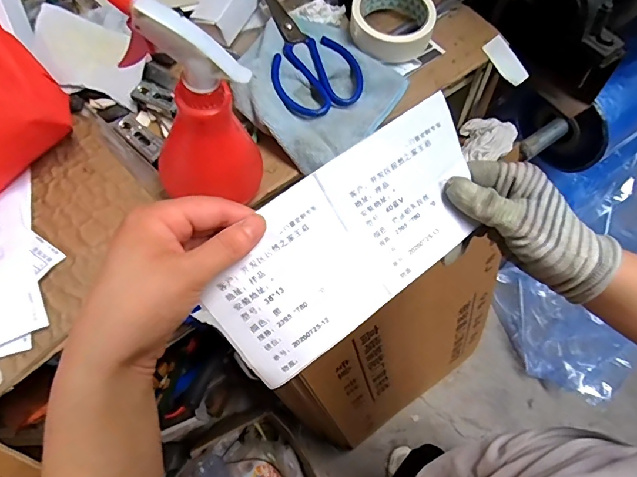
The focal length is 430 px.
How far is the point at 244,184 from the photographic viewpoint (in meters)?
0.424

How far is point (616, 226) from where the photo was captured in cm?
138.3

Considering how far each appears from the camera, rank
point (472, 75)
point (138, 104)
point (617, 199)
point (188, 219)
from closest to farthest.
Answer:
1. point (188, 219)
2. point (138, 104)
3. point (472, 75)
4. point (617, 199)

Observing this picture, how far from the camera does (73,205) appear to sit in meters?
0.461

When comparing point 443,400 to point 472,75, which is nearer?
point 472,75

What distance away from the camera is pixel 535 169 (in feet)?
0.987

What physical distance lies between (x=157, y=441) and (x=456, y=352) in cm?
102.3

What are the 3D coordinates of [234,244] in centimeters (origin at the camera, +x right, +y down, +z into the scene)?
(-4.7, 0.4, 25.1)

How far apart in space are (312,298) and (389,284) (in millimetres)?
55

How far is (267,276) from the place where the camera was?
273mm

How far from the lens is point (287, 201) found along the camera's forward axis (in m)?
0.274

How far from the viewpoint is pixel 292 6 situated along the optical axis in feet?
1.816

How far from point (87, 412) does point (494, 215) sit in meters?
0.264

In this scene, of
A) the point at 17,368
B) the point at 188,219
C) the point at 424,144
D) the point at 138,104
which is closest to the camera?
the point at 188,219

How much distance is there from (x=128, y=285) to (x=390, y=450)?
1.240 meters

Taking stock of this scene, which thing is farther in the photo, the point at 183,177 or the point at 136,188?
the point at 136,188

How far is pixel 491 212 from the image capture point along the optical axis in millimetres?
290

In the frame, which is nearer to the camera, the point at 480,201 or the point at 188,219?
the point at 188,219

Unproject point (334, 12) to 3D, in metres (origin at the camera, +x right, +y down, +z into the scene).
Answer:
(0.020, -0.273, 0.534)

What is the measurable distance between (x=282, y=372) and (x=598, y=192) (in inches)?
51.73

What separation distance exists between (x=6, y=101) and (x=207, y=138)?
20.0 cm

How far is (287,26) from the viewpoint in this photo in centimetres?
51.2

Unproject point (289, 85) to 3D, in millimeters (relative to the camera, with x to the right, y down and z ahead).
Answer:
(-31, -168, 487)
